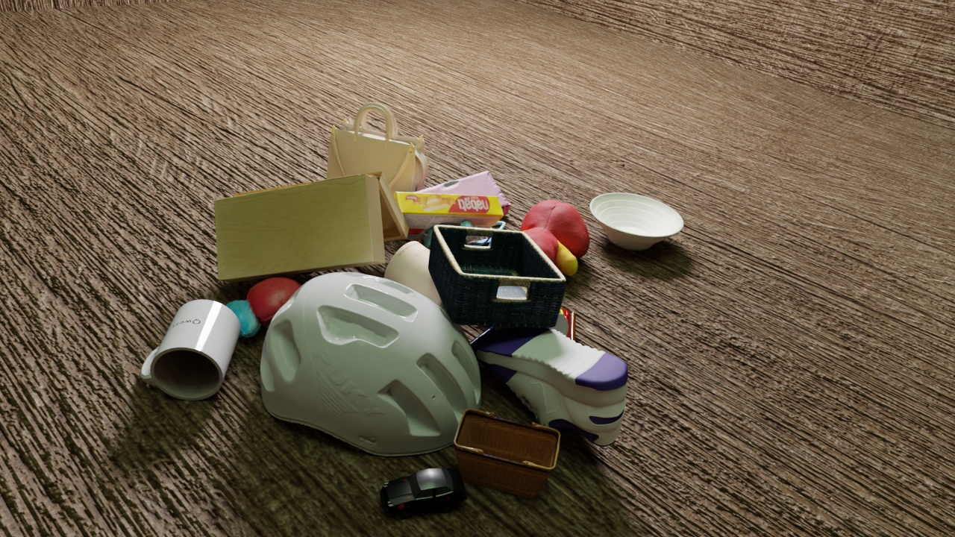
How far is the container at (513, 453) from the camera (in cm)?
77.2
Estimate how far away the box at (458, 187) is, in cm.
127.1
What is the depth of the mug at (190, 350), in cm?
85.4
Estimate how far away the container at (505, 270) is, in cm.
92.7
